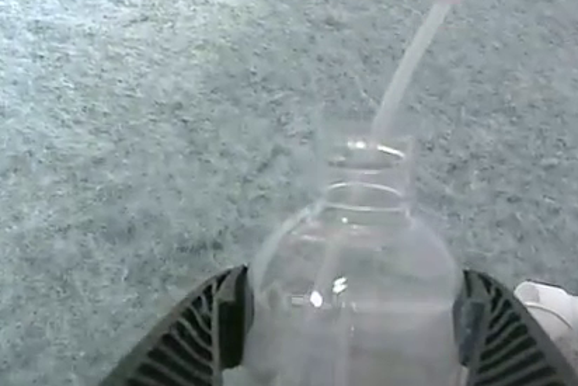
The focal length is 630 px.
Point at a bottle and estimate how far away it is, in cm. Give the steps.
Position in the image: (368, 350)
Opposite edges: (254, 308), (453, 322)
Size in the image = √((453 - 254)² + (322 - 308)²) = 199 px
Real size ≈ 3.9 cm
Depth = focal length · real size / size in the image = 630 · 3.9 / 199 = 12.3 cm
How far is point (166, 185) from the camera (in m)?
0.275
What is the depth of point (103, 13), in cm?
34.0
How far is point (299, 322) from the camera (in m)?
0.119
